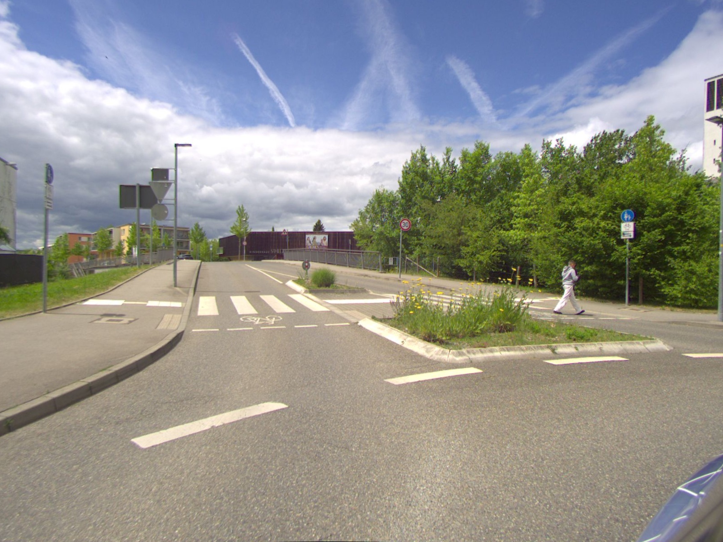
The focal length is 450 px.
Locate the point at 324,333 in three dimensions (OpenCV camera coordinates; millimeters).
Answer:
(-731, 1176, 8736)

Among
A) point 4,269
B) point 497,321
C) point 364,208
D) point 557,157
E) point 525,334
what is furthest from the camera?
point 364,208

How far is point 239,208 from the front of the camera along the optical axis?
66877 mm

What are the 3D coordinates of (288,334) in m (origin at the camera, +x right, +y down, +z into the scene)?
(-1.39, 1.16, 8.45)

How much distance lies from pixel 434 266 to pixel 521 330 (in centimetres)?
2038

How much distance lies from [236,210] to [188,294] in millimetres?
55218

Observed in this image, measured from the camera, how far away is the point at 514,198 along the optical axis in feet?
73.6

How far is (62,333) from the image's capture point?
23.9 ft

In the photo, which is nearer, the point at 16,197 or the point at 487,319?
the point at 487,319

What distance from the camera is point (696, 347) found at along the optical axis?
8.35 m

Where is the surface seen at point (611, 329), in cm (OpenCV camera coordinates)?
(492, 112, 923)

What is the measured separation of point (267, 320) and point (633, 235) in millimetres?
13184

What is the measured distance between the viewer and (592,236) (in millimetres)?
16409

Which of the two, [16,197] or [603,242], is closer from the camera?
[603,242]

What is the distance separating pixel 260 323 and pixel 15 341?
445 cm

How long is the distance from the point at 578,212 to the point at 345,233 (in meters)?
60.4

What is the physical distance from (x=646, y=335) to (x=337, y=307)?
7.02 m

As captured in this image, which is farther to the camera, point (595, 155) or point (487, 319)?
point (595, 155)

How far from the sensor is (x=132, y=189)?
2340cm

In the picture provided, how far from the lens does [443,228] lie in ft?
76.0

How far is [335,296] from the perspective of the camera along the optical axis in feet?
48.8

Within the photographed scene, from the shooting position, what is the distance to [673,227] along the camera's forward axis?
15.7 m

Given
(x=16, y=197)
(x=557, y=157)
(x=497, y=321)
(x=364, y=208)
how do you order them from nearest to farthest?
1. (x=497, y=321)
2. (x=557, y=157)
3. (x=364, y=208)
4. (x=16, y=197)
